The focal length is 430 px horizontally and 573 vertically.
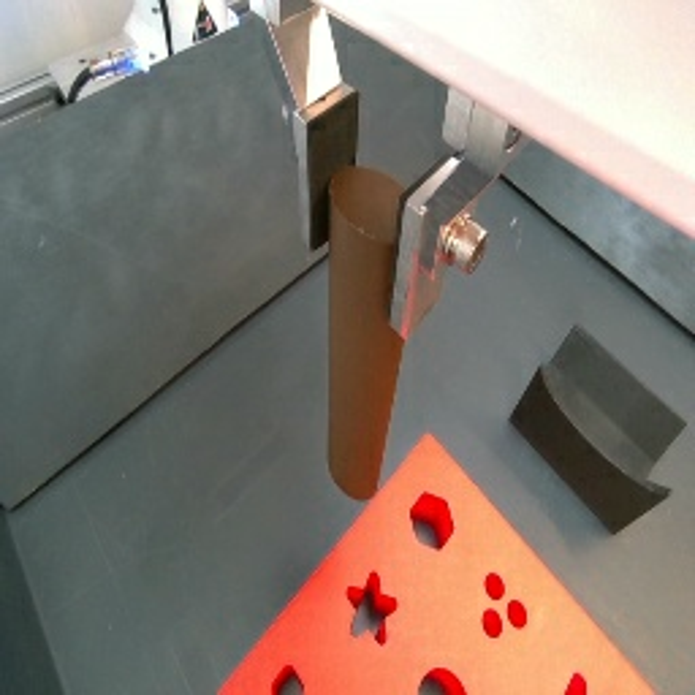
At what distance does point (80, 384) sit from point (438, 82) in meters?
0.496

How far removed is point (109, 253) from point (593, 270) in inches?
21.55

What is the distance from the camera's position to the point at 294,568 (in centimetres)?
36.1

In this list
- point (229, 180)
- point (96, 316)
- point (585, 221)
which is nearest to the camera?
point (96, 316)

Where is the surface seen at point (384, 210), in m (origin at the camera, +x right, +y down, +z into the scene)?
(0.015, -0.036, 0.146)

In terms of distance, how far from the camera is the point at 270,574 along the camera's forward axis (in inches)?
14.10

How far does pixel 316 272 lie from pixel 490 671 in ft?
1.132

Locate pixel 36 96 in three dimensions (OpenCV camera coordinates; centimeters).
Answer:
(-47.4, -29.9, 66.0)

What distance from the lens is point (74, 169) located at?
1.216 ft

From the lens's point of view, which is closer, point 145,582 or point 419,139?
point 145,582

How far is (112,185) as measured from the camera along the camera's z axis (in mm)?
387

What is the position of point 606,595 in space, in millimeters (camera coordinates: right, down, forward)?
(229, 158, 361)

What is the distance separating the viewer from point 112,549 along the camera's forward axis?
361 millimetres

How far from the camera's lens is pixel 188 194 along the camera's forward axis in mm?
421

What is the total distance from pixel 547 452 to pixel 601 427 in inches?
2.77

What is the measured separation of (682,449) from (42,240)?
623 millimetres

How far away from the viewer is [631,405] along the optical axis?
420 mm

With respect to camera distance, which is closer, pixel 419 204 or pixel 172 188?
pixel 419 204

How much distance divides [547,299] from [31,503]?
557 millimetres

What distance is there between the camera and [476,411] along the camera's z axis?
43.4cm

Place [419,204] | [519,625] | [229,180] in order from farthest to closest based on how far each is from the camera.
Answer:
[229,180] > [519,625] > [419,204]

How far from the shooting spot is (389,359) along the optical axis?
0.180m
